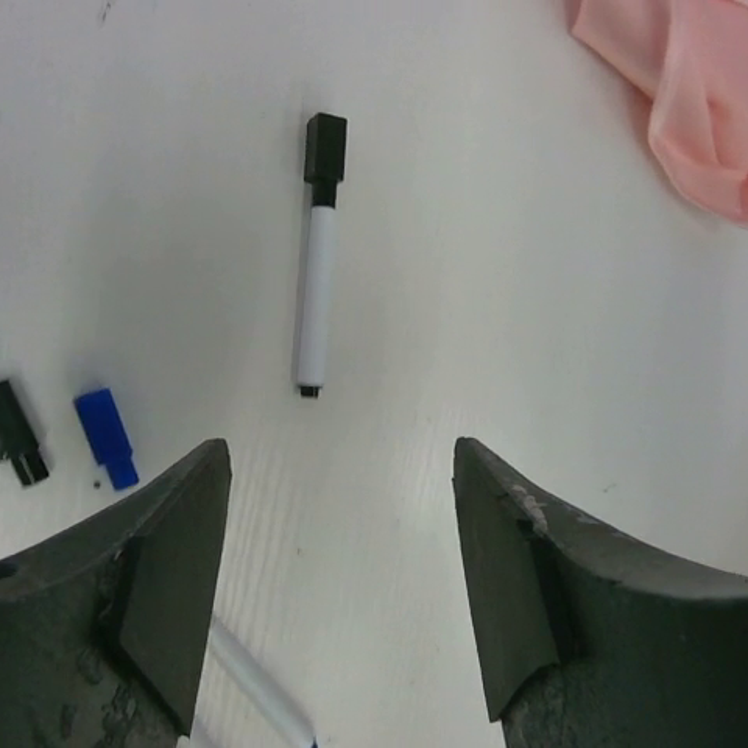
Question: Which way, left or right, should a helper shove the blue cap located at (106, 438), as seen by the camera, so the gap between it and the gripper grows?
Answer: Left.

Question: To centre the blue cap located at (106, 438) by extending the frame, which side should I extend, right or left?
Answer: Left.

